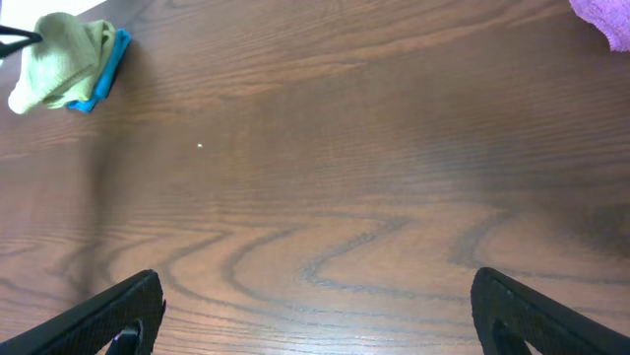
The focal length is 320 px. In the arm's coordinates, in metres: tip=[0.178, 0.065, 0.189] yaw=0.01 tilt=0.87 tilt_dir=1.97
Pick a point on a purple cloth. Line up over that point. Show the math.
Purple cloth: pixel (596, 16)
Going straight down, the gripper lands at: (412, 296)
Offset right in the picture ≈ 0.173 m
Offset up in the picture ≈ 0.217 m
Picture right, in the arm's axes = (cos(yaw), sin(yaw)) = (cos(0.01), sin(0.01)) = (1.000, 0.010)
Picture up, in the arm's axes = (-sin(yaw), cos(yaw)) = (-0.010, 1.000)
Move = offset right × picture right + offset up × picture up = 0.173 × (1.000, 0.010) + 0.217 × (-0.010, 1.000) = (0.171, 0.219) m
New position = tip + move = (0.178, 0.065) + (0.171, 0.219) = (0.349, 0.284) m
Length of the move = √(0.171² + 0.219²) = 0.278 m
Lined up before moving (within 0.02 m)? 0.278 ≥ 0.02, so no
